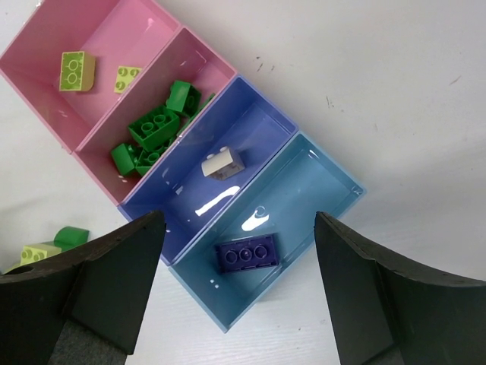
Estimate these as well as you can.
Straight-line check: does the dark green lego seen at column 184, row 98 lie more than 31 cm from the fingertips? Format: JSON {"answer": false}
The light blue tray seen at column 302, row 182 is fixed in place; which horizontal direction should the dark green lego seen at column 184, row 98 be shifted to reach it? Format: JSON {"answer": "right"}
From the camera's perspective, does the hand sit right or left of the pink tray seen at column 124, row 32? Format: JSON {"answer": "right"}
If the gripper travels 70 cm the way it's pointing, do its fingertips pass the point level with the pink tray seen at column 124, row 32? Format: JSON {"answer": true}
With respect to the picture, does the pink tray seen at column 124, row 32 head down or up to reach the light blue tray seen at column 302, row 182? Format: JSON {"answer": "down"}
